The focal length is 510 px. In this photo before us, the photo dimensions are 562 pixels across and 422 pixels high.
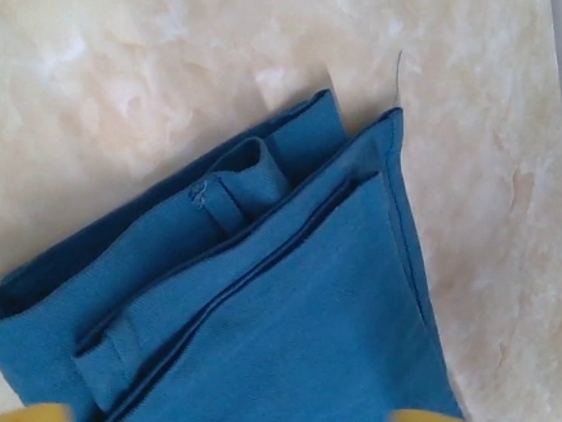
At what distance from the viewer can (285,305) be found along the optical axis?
27.1cm

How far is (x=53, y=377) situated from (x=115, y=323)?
33mm

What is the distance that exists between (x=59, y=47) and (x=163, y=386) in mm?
155

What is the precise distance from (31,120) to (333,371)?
218 millimetres

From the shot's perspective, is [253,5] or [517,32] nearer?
[253,5]

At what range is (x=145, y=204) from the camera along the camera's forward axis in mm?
235

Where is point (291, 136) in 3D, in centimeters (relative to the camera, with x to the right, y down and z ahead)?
(0.5, -3.8, 26.5)

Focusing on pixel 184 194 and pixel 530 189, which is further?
pixel 530 189

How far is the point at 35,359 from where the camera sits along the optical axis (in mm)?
189

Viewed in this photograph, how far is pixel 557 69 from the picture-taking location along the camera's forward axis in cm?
39.2

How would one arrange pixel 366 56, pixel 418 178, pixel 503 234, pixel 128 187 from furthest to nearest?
pixel 503 234 → pixel 418 178 → pixel 366 56 → pixel 128 187

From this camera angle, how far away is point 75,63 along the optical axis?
0.206m

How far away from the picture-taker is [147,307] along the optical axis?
8.32 inches

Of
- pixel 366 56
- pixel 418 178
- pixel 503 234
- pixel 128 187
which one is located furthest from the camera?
pixel 503 234

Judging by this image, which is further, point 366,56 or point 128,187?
point 366,56

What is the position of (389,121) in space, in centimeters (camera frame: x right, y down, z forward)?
(6.1, -5.0, 29.9)

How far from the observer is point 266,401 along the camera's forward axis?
283 millimetres

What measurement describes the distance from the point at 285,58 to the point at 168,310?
0.138 meters

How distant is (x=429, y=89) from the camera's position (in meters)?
0.326

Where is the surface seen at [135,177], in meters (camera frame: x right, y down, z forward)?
(-0.068, -0.016, 0.233)

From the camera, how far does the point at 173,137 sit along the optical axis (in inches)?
9.40

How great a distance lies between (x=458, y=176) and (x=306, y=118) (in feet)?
0.480
